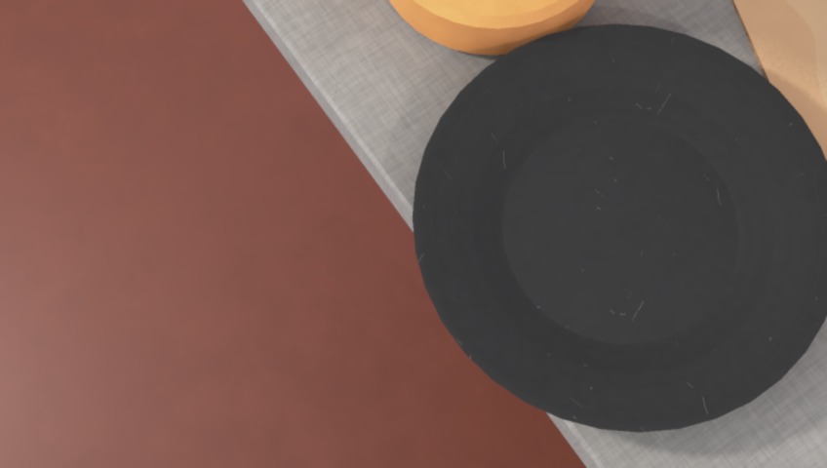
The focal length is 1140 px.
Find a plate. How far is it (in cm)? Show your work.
Pixel: (625, 227)
Opposite edges: (619, 24), (619, 430)
Apparent span = 430 - 24 = 406 px
Actual span ~ 18.7 cm
Depth = focal length * actual span / apparent span = 1140 * 18.7 / 406 = 52.5 cm
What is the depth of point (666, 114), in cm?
53.3
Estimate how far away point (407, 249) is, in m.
1.382
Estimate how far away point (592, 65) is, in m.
0.532
